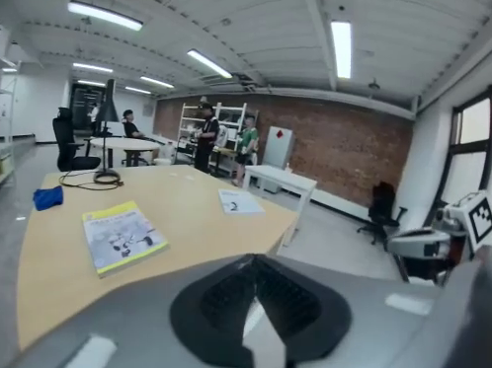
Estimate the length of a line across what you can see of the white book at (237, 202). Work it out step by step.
Physical size ≈ 19.5 cm
Opposite edges: (220, 202), (258, 202)
Size in the image = 258 − 220 = 38 px
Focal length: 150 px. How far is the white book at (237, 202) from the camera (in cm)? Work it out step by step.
Distance from the camera = focal length × physical size / size in the image = 150 × 19.5 / 38 = 77.0 cm
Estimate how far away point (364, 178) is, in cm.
279.3
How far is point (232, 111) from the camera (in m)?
4.114
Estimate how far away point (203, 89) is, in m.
5.019
